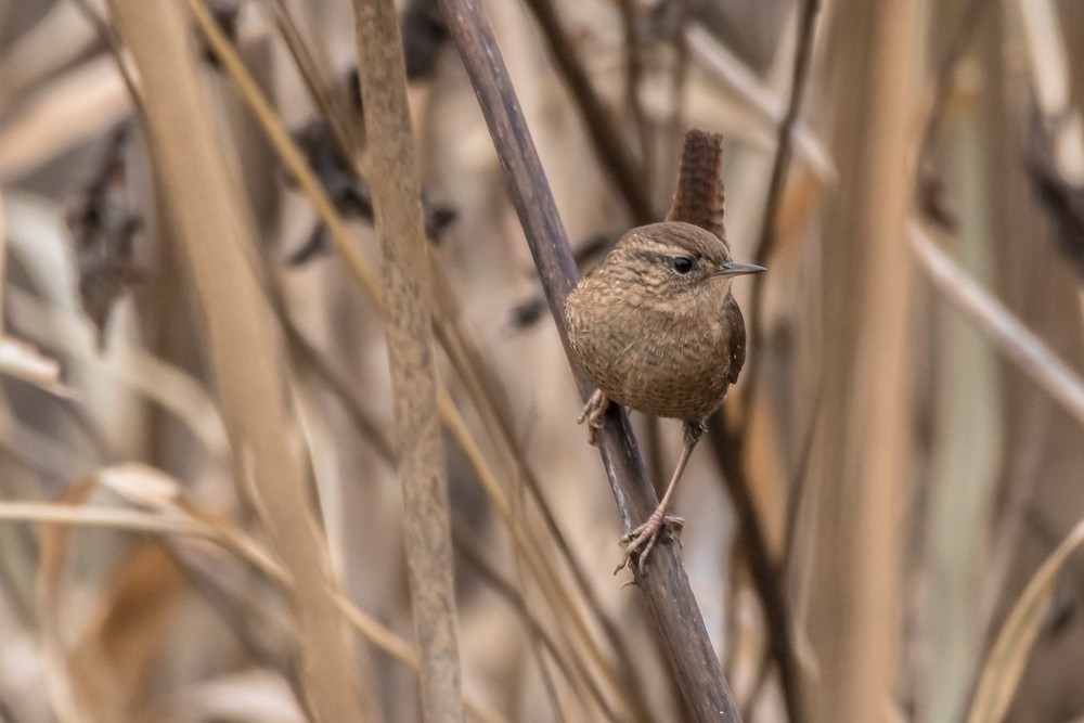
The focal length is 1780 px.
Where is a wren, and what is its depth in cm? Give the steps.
Pixel: (659, 338)
Endpoints: (643, 569), (669, 221)
Size in pixels = sqrt((669 - 643)^2 + (569 - 221)^2) = 349 px
Real size: about 9.0 cm
Distance = focal length * real size / size in pixels = 1780 * 9.0 / 349 = 45.9 cm
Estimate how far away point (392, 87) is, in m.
0.392
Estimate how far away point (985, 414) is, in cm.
65.5
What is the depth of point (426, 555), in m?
0.409
